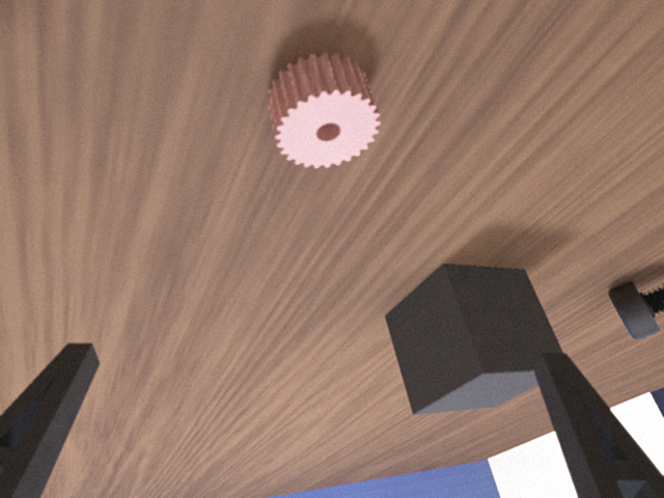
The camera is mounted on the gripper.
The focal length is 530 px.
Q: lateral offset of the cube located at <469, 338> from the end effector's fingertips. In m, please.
Right: 0.056 meters

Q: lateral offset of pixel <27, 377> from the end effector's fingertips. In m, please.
Left: 0.134 meters

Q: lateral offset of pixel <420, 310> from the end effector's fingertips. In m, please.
Right: 0.041 meters

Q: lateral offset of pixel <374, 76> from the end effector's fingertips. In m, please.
Right: 0.013 meters

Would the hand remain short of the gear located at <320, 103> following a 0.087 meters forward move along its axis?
No

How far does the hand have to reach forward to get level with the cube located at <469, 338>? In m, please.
0.074 meters

